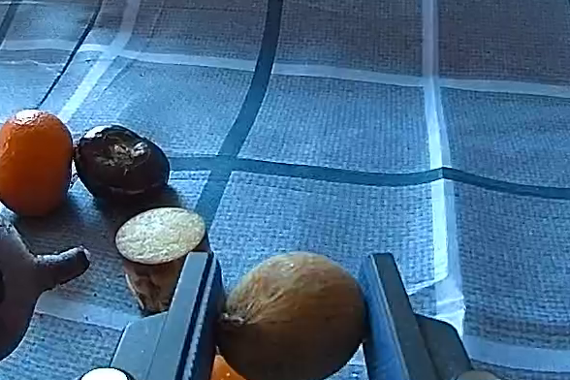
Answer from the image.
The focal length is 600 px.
The estimated depth of the orange near (32, 159) from the camera is 24.0 centimeters.
The estimated depth of the small brown round fruit near (296, 317) from the camera is 10.0 centimeters.
The estimated width of the small brown round fruit near (296, 317) is 2.5 centimeters.
